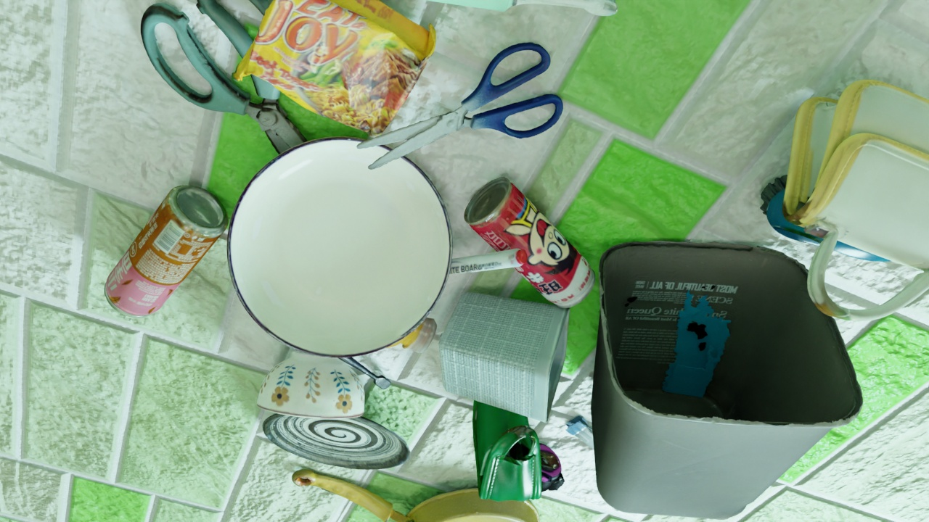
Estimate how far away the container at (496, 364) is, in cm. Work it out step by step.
Edges: (441, 334), (562, 368)
Actual size ≈ 12.5 cm
Size in the image = √((562 − 441)² + (368 − 334)²) = 126 px
Focal length ≈ 670 px
Distance from the camera = focal length × actual size ÷ size in the image = 670 × 12.5 ÷ 126 = 66.5 cm
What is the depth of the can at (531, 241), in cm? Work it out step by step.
Edges: (476, 191), (584, 298)
Actual size ≈ 14.0 cm
Size in the image = √((584 − 476)² + (298 − 191)²) = 152 px
Distance from the camera = focal length × actual size ÷ size in the image = 670 × 14.0 ÷ 152 = 61.7 cm
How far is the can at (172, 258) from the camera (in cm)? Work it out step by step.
Edges: (210, 193), (117, 309)
Actual size ≈ 14.2 cm
Size in the image = √((210 − 117)² + (309 − 193)²) = 149 px
Distance from the camera = focal length × actual size ÷ size in the image = 670 × 14.2 ÷ 149 = 63.9 cm
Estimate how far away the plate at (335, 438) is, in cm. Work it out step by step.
Edges: (268, 439), (405, 444)
Actual size ≈ 16.5 cm
Size in the image = √((405 − 268)² + (444 − 439)²) = 137 px
Distance from the camera = focal length × actual size ÷ size in the image = 670 × 16.5 ÷ 137 = 80.7 cm
